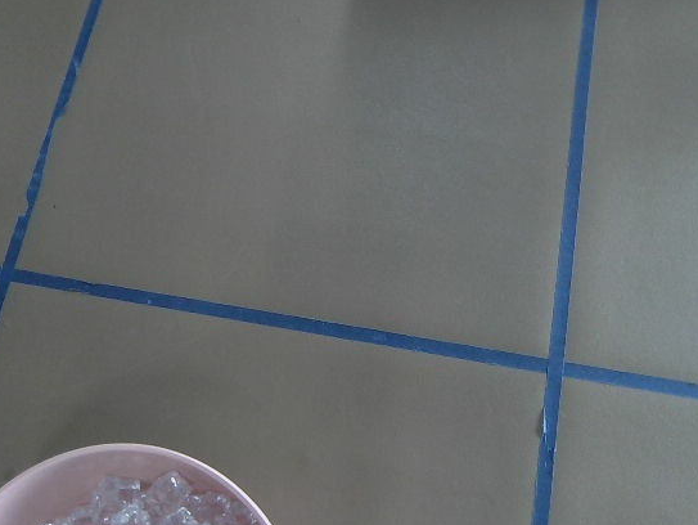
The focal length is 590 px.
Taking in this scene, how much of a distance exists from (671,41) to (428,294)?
276 mm

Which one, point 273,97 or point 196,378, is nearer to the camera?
point 196,378

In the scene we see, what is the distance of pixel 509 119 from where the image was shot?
0.454m

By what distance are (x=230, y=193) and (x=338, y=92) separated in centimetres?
11.6

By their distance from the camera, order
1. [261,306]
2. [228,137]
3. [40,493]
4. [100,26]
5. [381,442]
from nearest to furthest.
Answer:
[40,493]
[381,442]
[261,306]
[228,137]
[100,26]

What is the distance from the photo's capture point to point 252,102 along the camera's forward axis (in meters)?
0.467

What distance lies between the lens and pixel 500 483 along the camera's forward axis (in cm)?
38.8

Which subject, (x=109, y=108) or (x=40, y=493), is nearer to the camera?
(x=40, y=493)

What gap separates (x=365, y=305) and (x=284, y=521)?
154mm

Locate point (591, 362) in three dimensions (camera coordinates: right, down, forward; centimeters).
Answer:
(16.4, 6.8, 40.6)

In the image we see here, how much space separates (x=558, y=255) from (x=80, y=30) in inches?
16.60

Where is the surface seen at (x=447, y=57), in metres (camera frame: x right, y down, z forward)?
(0.077, -0.161, 0.470)

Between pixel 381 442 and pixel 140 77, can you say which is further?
pixel 140 77

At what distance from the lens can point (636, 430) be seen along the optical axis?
1.292ft

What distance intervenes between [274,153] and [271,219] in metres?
0.053

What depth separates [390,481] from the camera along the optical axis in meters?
0.391

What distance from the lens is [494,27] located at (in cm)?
47.5

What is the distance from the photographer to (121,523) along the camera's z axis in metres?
0.349

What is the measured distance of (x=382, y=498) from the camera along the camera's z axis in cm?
38.8

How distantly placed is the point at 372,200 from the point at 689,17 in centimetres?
29.0

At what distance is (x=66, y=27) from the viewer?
0.491m

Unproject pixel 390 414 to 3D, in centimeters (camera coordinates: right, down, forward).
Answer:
(2.8, 10.3, 40.2)

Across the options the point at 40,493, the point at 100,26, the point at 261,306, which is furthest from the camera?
the point at 100,26
